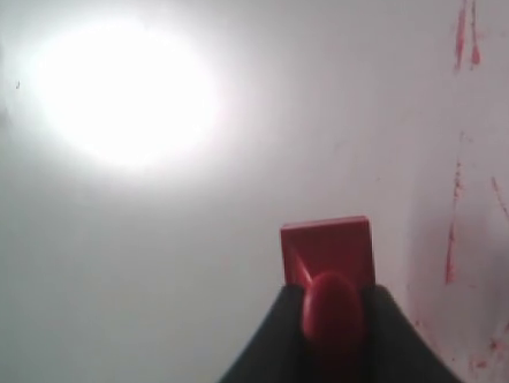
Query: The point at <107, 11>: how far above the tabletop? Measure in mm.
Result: 0 mm
